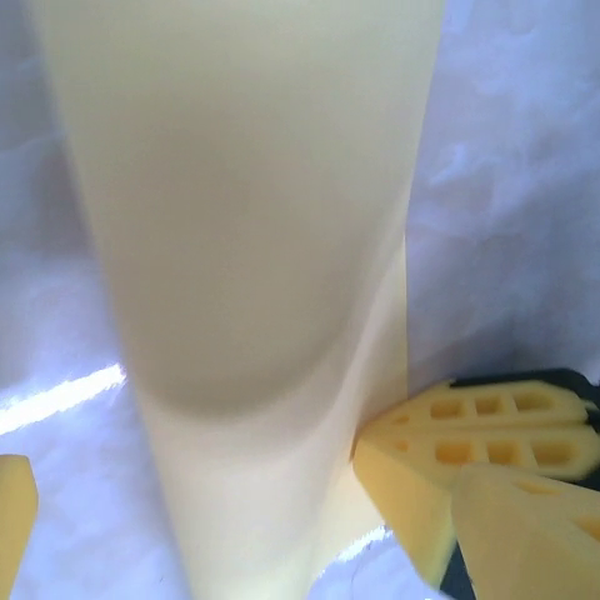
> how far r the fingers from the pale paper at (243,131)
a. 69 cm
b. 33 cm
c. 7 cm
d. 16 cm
c
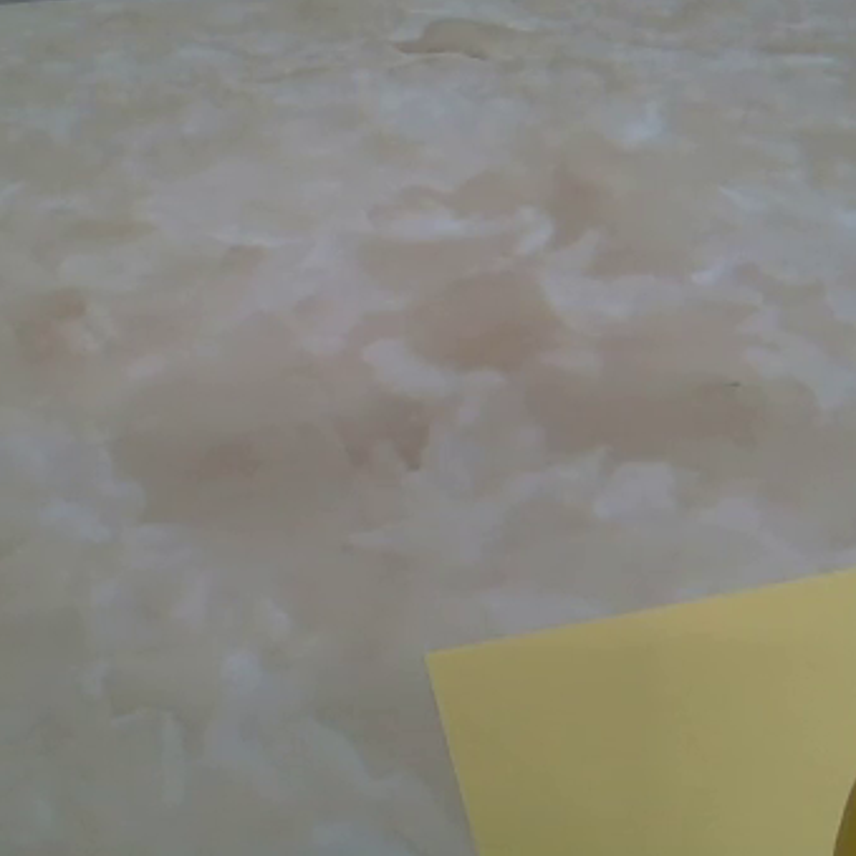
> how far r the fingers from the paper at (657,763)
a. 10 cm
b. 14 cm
a
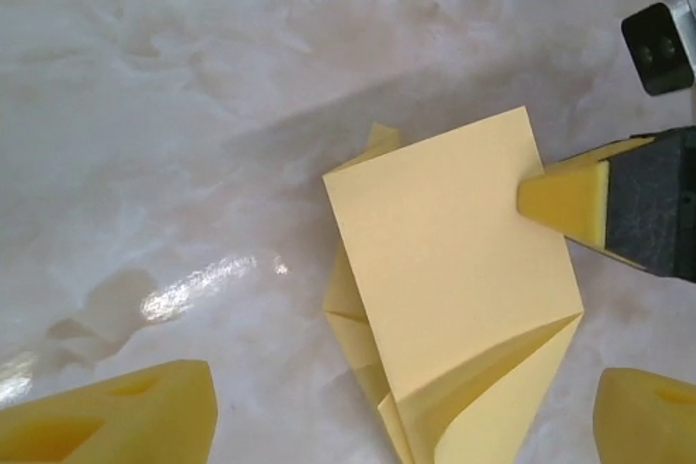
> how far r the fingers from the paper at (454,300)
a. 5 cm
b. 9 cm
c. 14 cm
c
